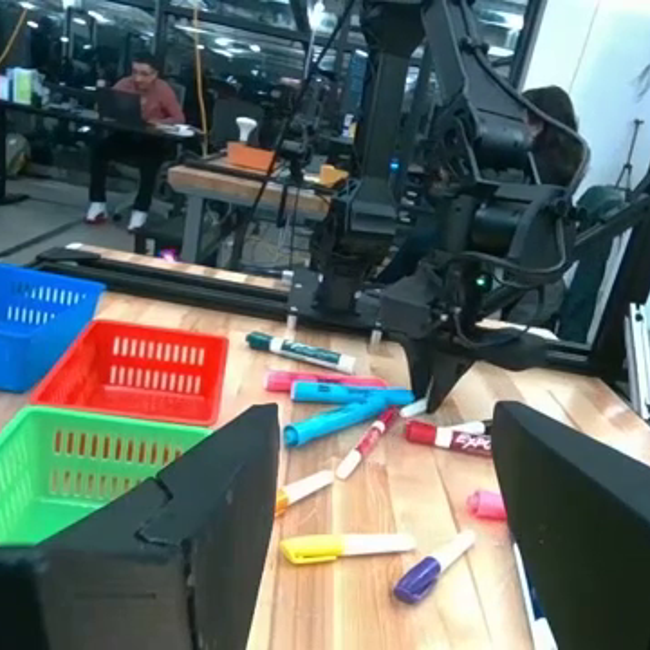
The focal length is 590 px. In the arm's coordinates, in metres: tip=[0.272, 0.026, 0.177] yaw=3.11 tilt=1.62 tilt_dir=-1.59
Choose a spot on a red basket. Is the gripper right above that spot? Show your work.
Red basket: pixel (145, 372)
Spot straight below the gripper: below the picture
Offset right in the picture ≈ -0.158 m
Offset up in the picture ≈ 0.370 m
Picture right, in the arm's axes = (cos(yaw), sin(yaw)) = (cos(3.11), sin(3.11)) = (-1.000, 0.032)
Picture up, in the arm's axes = (-sin(yaw), cos(yaw)) = (-0.032, -1.000)
Move = offset right × picture right + offset up × picture up = -0.158 × (-1.000, 0.032) + 0.370 × (-0.032, -1.000) = (0.146, -0.375) m
New position = tip + move = (0.272, 0.026) + (0.146, -0.375) = (0.418, -0.349) m
Distance to move = √(0.146² + (-0.375)²) = 0.402 m
Lined up (within 0.02 m)? 0.402 ≥ 0.02, so no
